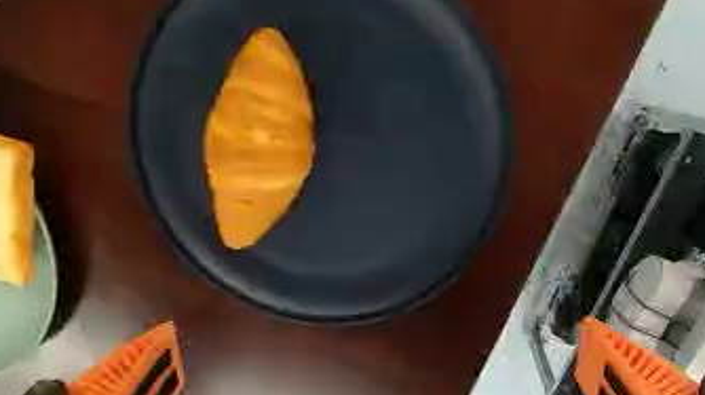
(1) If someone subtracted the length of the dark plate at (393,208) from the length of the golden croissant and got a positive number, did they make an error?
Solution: yes
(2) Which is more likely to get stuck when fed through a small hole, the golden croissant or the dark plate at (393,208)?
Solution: the dark plate
